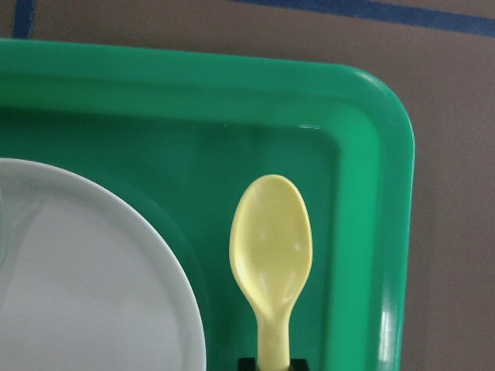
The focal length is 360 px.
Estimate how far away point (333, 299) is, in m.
0.187
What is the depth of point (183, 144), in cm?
18.4
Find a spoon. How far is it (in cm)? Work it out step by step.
Location: (271, 253)
Opposite edges: (233, 272), (308, 272)
Apparent size = 308 − 233 = 75 px
Real size ≈ 3.2 cm
Depth = focal length × real size ÷ apparent size = 360 × 3.2 ÷ 75 = 15.4 cm
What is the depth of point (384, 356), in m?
0.168
